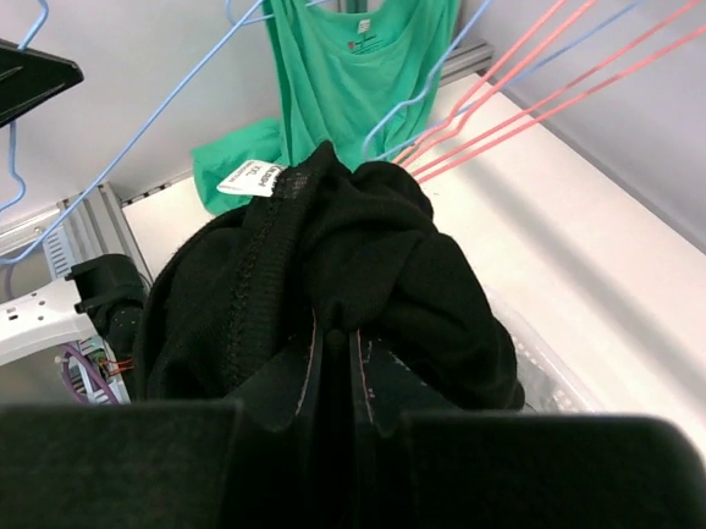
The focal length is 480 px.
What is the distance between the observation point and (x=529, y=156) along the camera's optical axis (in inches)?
32.55

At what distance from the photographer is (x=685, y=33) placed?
629 millimetres

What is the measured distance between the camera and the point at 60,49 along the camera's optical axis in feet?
2.020

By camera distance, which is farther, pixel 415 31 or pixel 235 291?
pixel 415 31

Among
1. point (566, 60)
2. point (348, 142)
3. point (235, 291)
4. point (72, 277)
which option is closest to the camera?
point (235, 291)

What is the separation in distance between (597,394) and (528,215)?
0.287 meters

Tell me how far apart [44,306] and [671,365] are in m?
0.757

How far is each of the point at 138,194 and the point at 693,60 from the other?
0.878 meters

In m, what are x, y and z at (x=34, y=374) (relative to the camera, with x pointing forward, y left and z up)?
(0.618, 0.423, -0.146)

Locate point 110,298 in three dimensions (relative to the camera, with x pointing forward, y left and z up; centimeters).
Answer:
(51.4, 26.6, -3.7)

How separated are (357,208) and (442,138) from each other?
73.0 centimetres

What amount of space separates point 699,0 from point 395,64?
382mm

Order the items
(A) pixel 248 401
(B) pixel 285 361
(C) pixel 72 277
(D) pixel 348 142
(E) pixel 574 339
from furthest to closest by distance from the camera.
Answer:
1. (D) pixel 348 142
2. (E) pixel 574 339
3. (C) pixel 72 277
4. (B) pixel 285 361
5. (A) pixel 248 401

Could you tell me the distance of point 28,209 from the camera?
0.756 m

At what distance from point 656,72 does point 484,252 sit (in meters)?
0.351

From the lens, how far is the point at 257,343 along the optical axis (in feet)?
0.409

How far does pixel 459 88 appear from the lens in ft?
3.036

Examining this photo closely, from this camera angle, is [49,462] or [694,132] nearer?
[49,462]

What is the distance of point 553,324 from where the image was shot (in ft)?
2.142

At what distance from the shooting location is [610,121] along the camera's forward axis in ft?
2.573

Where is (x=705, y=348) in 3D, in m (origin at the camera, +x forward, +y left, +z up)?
(0.633, -0.464, -0.111)

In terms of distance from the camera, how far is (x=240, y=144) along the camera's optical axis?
770 millimetres

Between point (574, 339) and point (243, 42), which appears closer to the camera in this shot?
point (574, 339)
